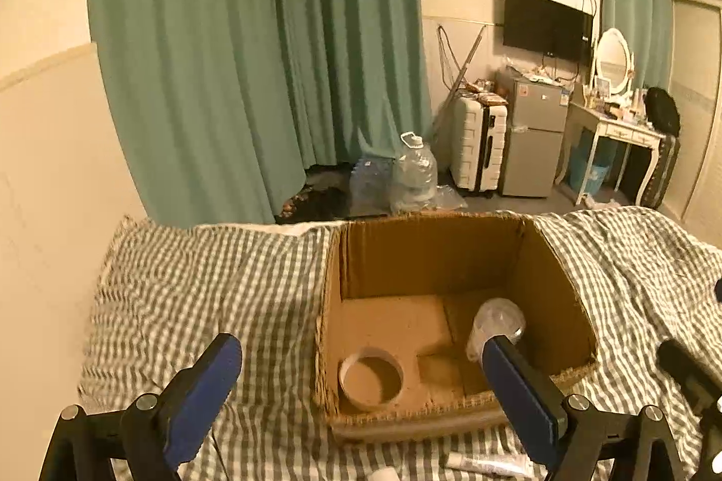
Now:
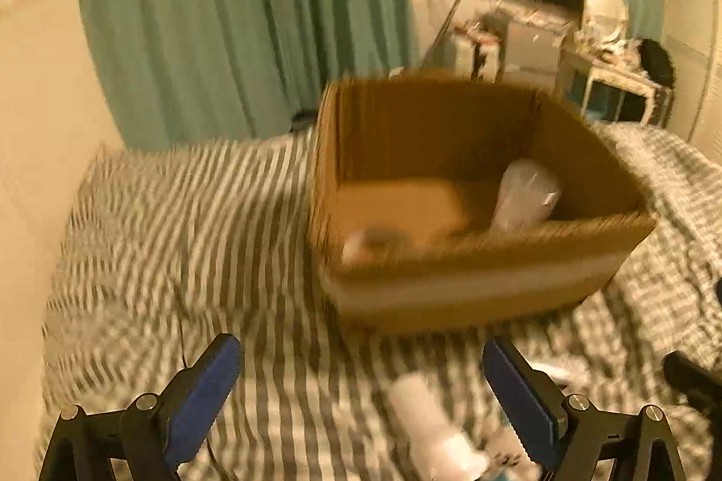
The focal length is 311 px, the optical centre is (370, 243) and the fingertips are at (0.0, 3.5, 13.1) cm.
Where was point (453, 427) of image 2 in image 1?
out of view
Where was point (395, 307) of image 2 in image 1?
[374, 434]
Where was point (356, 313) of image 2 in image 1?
[345, 437]
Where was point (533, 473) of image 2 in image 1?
out of view
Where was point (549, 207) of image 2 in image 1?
[514, 341]
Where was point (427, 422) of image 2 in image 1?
out of view
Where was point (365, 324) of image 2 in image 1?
[353, 439]
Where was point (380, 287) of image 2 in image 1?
[362, 428]
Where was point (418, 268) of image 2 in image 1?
[388, 423]
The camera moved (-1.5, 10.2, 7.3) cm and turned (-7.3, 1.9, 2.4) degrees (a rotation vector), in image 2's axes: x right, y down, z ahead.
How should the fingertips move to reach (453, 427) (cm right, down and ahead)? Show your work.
Same point in image 1: out of view, so can't triangulate
Depth ~ 19.0 cm
Right of the camera ~ 6.0 cm
Down from the camera ~ 13.3 cm
From the fingertips = (right, down, depth) - fingertips = (6.0, 13.3, 19.0) - (0.0, 3.5, 13.1) = (6.0, 9.8, 5.9) cm
Would closing now pinch that exact spot? no
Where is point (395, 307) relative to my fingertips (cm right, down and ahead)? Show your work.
Same point in image 1: (374, 434)
Lens distortion: too large to triangulate
Depth ~ 19.3 cm
Right of the camera = (x - centre x) * depth / focal length = (395 - 370) * 19.3 / 311 = 1.6 cm
Down from the camera = (y - centre y) * depth / focal length = (307 - 243) * 19.3 / 311 = 4.0 cm
From the fingertips = (right, down, depth) - fingertips = (1.6, 4.0, 19.3) - (0.0, 3.5, 13.1) = (1.6, 0.5, 6.2) cm
Would closing now pinch that exact spot? no
